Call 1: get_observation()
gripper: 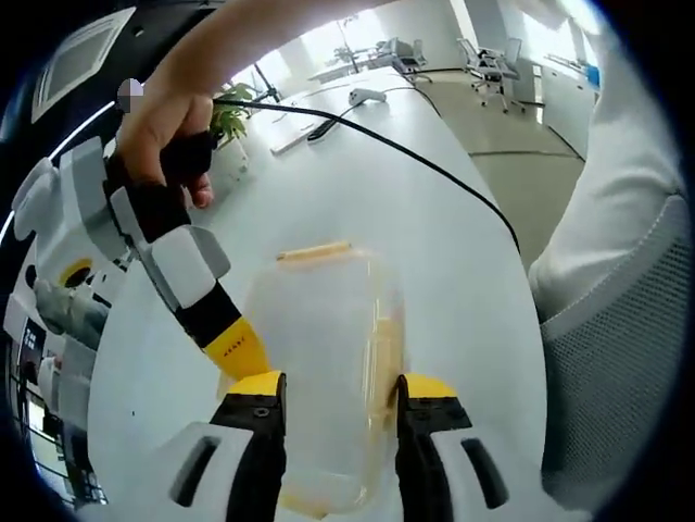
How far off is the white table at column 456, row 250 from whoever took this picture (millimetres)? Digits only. 214
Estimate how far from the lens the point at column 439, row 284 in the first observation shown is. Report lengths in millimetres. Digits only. 202
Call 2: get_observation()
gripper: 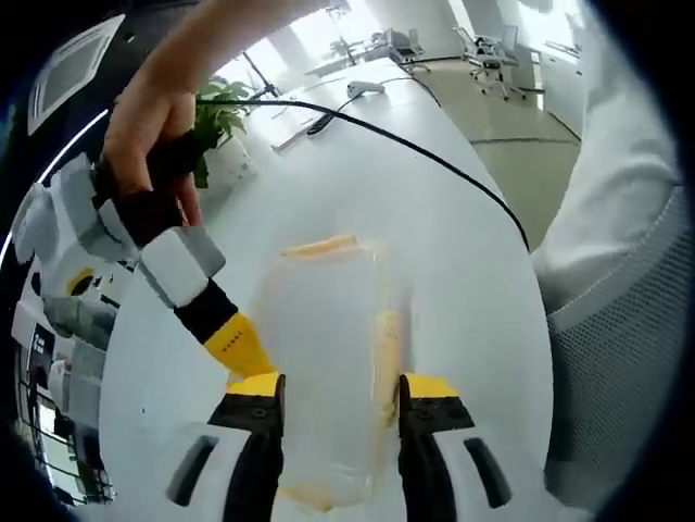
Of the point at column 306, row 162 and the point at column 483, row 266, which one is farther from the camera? point at column 306, row 162
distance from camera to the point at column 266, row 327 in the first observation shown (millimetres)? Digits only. 239
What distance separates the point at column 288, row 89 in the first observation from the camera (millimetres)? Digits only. 2827
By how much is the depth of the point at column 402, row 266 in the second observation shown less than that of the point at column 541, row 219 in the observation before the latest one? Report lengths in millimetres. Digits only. 796
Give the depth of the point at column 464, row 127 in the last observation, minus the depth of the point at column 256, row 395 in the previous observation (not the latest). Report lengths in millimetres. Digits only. 1527
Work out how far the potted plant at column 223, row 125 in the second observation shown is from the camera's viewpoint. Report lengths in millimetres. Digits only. 422
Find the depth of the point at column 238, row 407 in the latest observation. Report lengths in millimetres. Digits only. 60
